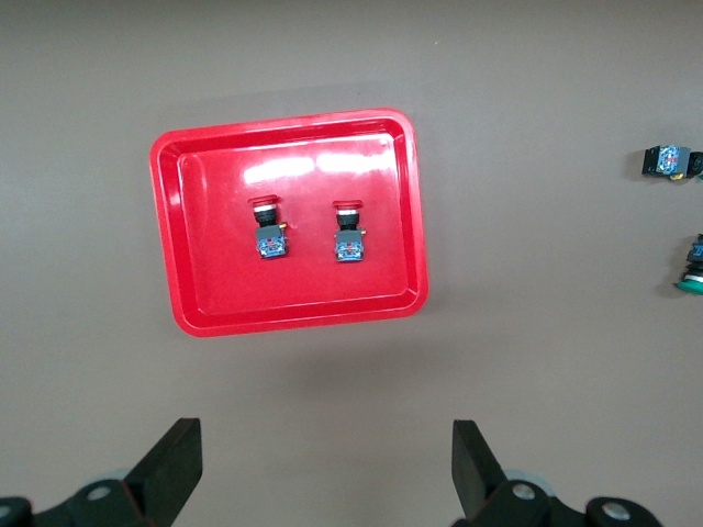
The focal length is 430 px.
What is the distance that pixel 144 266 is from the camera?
1.863ft

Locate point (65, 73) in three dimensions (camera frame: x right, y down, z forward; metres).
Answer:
(-0.368, -0.248, 0.536)

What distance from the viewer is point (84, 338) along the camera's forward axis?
1.904 ft

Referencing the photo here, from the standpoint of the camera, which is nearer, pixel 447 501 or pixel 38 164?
pixel 38 164

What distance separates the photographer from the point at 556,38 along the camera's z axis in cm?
53.5

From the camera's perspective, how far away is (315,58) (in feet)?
1.758

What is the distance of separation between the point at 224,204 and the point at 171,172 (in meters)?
0.075

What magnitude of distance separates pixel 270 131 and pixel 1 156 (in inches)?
14.07

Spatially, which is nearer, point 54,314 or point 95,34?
point 95,34

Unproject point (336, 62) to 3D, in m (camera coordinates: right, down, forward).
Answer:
(-0.023, -0.261, 0.537)

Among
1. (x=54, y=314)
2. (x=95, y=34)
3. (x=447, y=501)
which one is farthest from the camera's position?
(x=447, y=501)

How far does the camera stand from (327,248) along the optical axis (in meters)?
0.566

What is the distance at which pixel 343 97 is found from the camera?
0.542 meters

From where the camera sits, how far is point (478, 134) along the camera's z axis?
549mm

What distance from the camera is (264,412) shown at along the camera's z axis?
59.5 cm

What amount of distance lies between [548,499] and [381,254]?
47.0 centimetres

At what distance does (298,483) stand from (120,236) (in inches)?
16.67

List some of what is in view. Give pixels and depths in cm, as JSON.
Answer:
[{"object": "red tray", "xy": [287, 318], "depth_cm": 55.0}]
